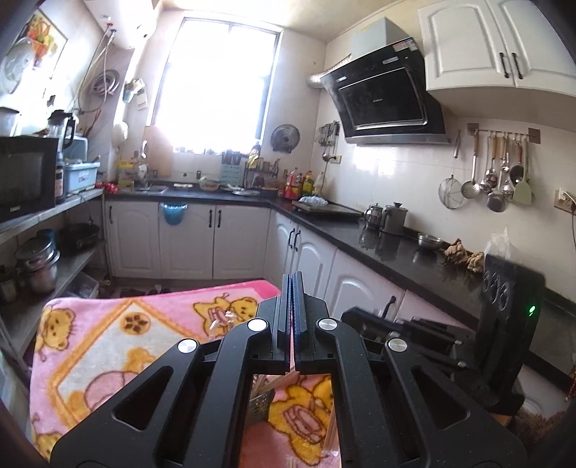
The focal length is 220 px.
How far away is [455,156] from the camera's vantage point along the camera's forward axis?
0.851m

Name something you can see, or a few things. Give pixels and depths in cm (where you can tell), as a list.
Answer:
- thin chopstick [291,360]
- black counter [396,245]
- pink bear blanket [119,324]: 40.8 cm

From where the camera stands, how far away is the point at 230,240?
5.222 feet

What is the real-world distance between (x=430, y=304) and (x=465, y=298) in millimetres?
110

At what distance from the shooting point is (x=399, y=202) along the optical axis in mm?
1248

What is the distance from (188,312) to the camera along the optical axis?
1.789ft

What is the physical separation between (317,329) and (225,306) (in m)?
0.602

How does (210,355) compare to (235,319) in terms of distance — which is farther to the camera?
(235,319)

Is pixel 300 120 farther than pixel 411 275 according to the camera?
Yes

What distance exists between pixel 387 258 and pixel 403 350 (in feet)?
2.382

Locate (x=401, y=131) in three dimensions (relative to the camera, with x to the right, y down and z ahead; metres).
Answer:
(0.671, -0.579, 1.098)

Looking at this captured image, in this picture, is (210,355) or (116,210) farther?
(116,210)

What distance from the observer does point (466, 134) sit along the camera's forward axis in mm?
775

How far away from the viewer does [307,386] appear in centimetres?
37.4

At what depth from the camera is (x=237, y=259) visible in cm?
165.7

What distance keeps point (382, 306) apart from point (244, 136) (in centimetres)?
193.4

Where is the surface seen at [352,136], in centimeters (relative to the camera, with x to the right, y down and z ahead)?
(48.1, -69.4, 150.3)

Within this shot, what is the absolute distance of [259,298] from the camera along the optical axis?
2.270 feet
